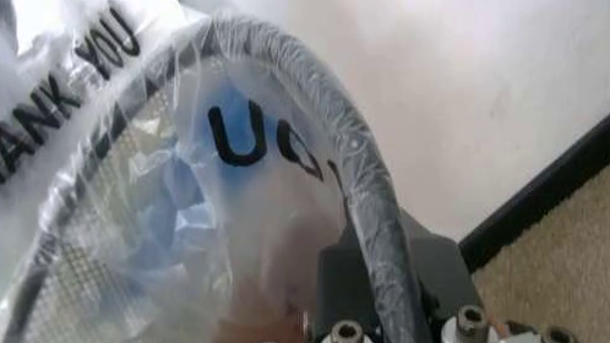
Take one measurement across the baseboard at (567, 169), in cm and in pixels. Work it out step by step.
Actual size: about 4.4 cm
Edges: (558, 158), (581, 184)
Size in pixels = sqrt((581 - 558)^2 + (184 - 158)^2) = 35 px
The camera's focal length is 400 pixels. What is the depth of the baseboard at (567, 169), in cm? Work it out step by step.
Depth = focal length * actual size / size in pixels = 400 * 4.4 / 35 = 50.3 cm
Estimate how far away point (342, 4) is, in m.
0.38
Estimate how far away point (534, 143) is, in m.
0.49
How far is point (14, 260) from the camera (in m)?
0.36
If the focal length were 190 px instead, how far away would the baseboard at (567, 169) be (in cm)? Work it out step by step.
Depth = focal length * actual size / size in pixels = 190 * 4.4 / 35 = 23.9 cm
